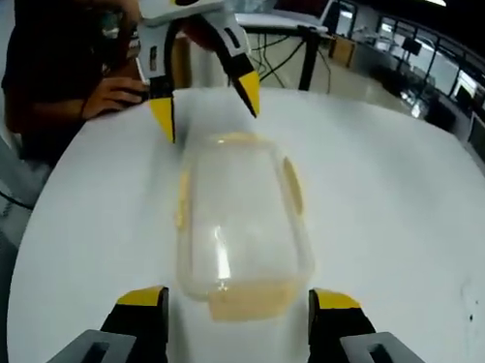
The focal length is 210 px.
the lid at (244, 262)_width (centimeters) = 11.3
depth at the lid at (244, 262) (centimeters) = 15.9
